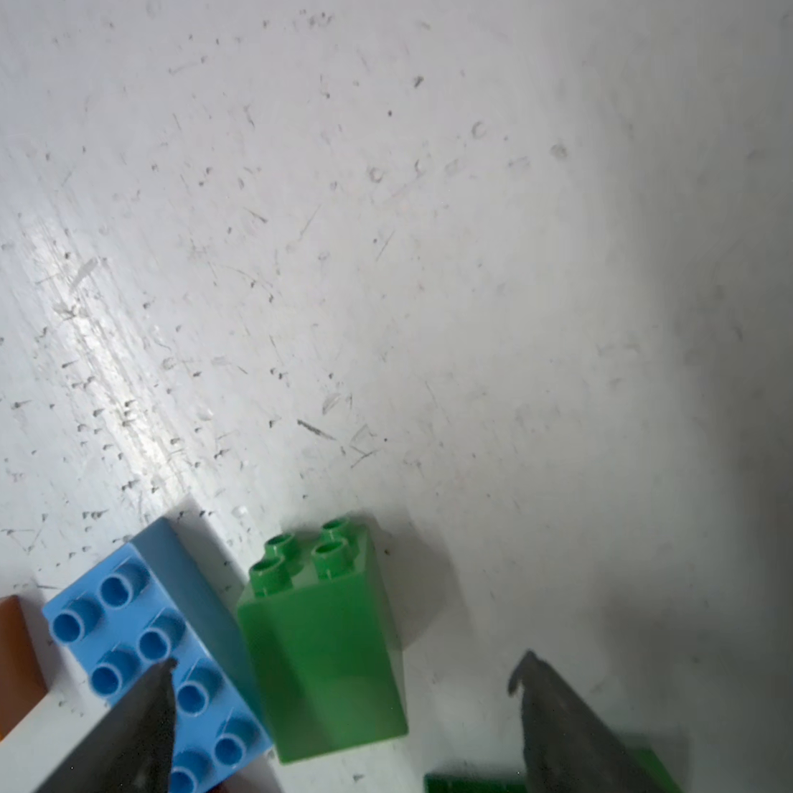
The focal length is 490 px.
**will need to grip the longer studded green brick at [311, 606], how wide is it**
3.4 centimetres

**Find the distance between the longer studded green brick at [311, 606] and the camera.**
11.4 centimetres

**What's the straight distance from the blue brick at [139, 612] over to the longer studded green brick at [311, 606]?**
4.9 centimetres

**At what distance from the camera does the blue brick at [139, 612] appear?**
12.8 centimetres

